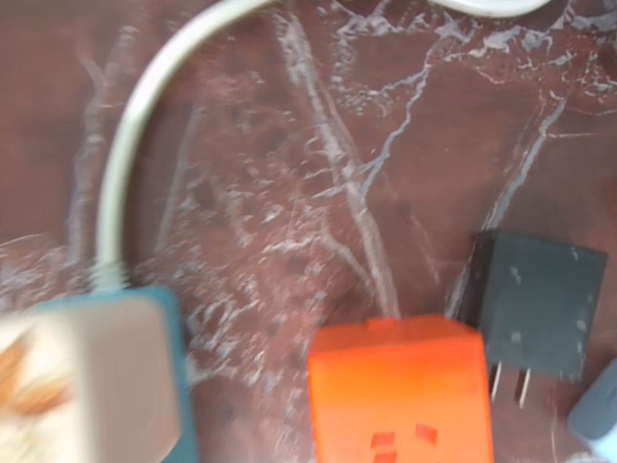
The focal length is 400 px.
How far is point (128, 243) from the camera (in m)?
0.190
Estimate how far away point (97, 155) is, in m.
0.188
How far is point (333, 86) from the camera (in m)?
0.186
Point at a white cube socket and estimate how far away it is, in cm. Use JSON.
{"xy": [18, 417], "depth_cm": 10.1}
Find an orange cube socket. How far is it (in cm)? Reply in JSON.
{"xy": [397, 374], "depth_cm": 13.2}
